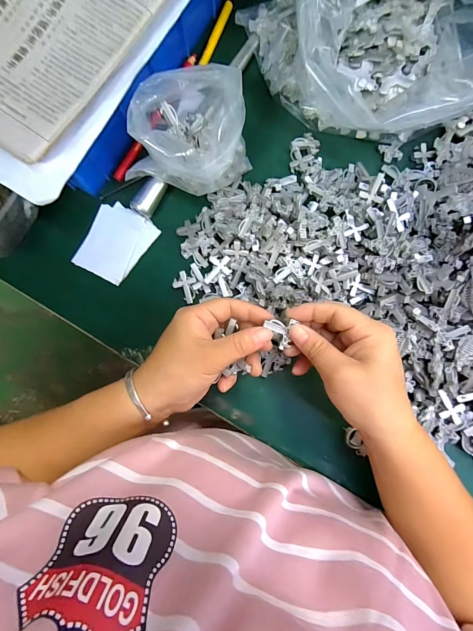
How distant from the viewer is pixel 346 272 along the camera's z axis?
304mm

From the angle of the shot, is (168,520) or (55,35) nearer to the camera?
(168,520)

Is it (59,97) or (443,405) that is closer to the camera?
(59,97)

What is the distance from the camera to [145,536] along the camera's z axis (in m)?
0.150

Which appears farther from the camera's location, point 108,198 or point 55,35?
point 108,198

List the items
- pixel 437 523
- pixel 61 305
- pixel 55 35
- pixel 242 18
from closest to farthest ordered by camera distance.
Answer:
pixel 437 523, pixel 55 35, pixel 242 18, pixel 61 305

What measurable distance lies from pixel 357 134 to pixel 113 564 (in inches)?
16.18

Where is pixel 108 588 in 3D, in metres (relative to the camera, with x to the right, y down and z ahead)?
(-0.053, 0.113, 0.127)

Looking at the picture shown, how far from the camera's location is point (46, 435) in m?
0.239

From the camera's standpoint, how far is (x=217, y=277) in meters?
0.314

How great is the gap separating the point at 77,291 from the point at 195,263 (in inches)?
7.81

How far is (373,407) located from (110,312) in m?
0.373

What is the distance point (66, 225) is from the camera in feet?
1.185

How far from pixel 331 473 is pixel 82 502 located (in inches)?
9.47

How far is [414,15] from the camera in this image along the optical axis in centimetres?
30.3

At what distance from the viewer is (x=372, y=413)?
0.216 metres

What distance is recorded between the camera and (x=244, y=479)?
210 mm

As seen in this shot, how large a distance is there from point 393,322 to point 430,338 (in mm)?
39

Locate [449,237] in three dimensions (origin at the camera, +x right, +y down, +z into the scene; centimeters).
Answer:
(21.0, -7.7, 30.1)

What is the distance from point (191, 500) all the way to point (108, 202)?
11.78 inches

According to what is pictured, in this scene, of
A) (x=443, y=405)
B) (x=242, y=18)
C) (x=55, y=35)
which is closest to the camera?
(x=55, y=35)

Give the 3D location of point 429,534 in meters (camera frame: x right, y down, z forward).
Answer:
(0.140, 0.160, 0.223)

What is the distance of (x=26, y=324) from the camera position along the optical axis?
3.441 ft
